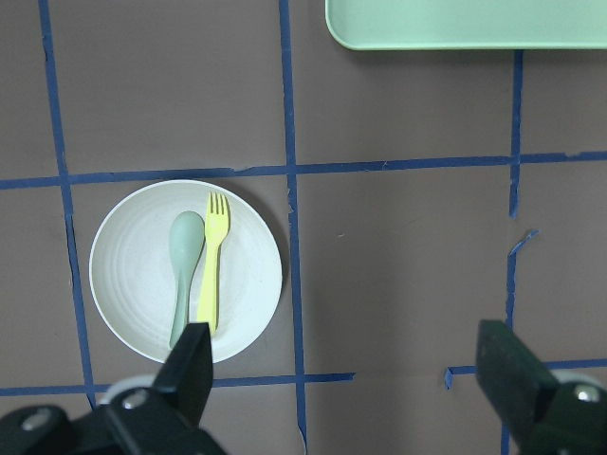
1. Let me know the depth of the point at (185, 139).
About 46.1 cm from the camera.
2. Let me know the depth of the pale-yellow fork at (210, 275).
About 47.0 cm from the camera.
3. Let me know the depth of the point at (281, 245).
About 48.2 cm from the camera.
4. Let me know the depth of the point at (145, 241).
About 47.3 cm from the camera.
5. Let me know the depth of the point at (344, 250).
About 48.2 cm from the camera.
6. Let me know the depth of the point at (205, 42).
About 44.4 cm from the camera.
